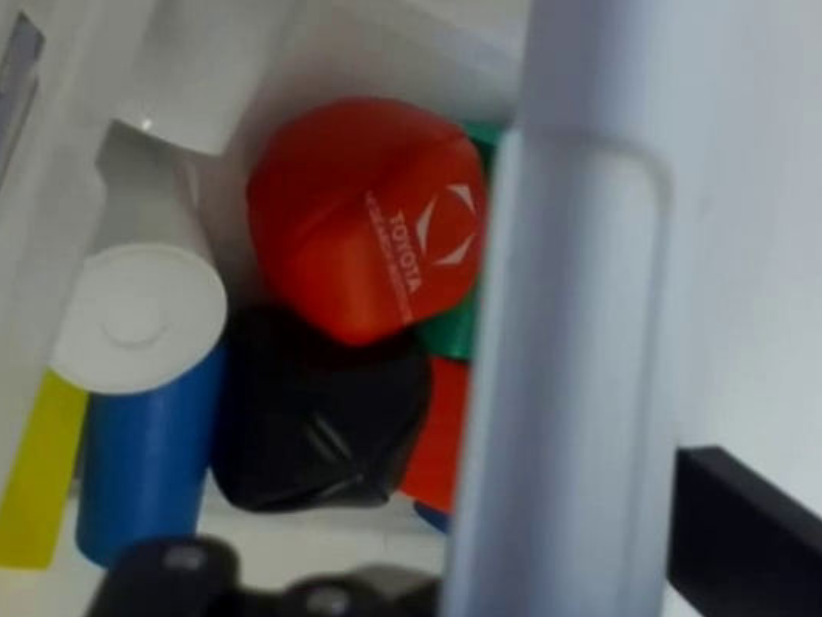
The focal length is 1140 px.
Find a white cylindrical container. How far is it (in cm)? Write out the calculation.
Pixel: (145, 312)
Edge pixels: (125, 393), (179, 164)
Size in pixels = sqrt((179 - 125)^2 + (393 - 164)^2) = 235 px
Actual size: about 5.5 cm
Depth = focal length * actual size / size in pixels = 1140 * 5.5 / 235 = 26.7 cm
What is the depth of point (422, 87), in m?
0.305
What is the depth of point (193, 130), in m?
0.254
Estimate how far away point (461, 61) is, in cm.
30.8
